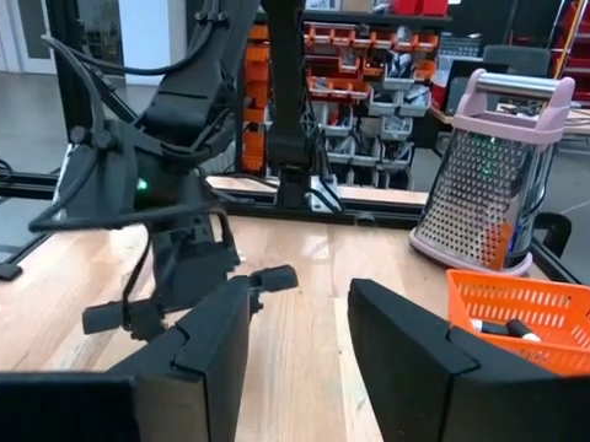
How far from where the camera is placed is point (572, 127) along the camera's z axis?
2094 mm

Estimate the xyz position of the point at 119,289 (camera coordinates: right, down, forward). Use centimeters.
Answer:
(-21.9, 8.5, 47.8)

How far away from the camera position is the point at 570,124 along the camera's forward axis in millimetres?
2137

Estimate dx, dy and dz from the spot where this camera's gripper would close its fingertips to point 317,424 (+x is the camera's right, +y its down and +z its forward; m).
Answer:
(0.018, 0.153, 0.229)

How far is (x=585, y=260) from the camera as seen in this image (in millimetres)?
2392

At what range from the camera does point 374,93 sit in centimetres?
218.7

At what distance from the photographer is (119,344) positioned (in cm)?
39.5

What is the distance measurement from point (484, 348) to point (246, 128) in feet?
8.973

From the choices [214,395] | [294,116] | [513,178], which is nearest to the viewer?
[214,395]

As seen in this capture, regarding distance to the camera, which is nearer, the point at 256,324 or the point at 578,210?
the point at 256,324

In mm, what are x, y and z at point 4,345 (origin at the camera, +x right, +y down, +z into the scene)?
(-296, 127, 376)

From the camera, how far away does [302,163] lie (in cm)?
63.6

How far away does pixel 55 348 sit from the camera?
1.248 ft

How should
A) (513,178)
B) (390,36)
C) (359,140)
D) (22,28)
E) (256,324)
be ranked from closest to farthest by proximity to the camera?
(256,324), (513,178), (390,36), (359,140), (22,28)

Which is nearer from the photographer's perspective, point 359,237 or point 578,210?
point 359,237

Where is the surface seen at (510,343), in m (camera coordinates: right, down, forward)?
(0.189, 0.108, 0.367)

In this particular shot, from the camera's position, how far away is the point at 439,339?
7.1cm

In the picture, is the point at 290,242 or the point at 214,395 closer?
the point at 214,395

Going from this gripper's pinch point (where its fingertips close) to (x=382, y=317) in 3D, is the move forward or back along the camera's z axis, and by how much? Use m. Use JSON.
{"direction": "back", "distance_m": 0.026}

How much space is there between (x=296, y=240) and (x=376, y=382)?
1.792ft

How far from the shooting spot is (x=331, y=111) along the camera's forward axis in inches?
88.92

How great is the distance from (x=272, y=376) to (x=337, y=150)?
2.067m

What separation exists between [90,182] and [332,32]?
2068mm

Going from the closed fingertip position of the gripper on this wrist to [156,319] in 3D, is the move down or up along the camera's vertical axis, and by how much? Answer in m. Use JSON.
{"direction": "down", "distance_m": 0.063}

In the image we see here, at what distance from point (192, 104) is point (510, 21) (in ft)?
14.191

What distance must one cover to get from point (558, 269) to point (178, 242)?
52.2 centimetres

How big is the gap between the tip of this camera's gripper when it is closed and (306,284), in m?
0.421
